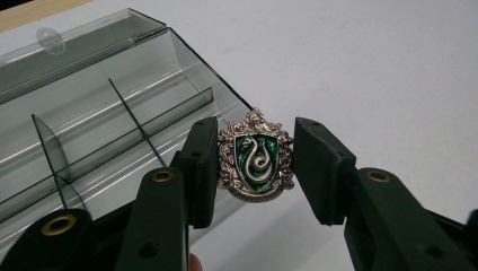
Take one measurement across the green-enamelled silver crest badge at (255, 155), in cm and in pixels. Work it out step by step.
Physical size ≈ 3.8 cm
Endpoints: (255, 108), (255, 201)
Size in pixels = 201 − 108 = 93 px
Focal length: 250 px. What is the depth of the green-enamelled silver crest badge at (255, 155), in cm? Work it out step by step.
Distance = focal length × physical size ÷ size in pixels = 250 × 3.8 ÷ 93 = 10.2 cm
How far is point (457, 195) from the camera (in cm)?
16.5
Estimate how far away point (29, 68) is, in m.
0.240
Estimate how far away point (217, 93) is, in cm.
18.3
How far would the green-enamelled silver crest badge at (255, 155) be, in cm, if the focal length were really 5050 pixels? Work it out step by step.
Distance = focal length × physical size ÷ size in pixels = 5050 × 3.8 ÷ 93 = 206.3 cm
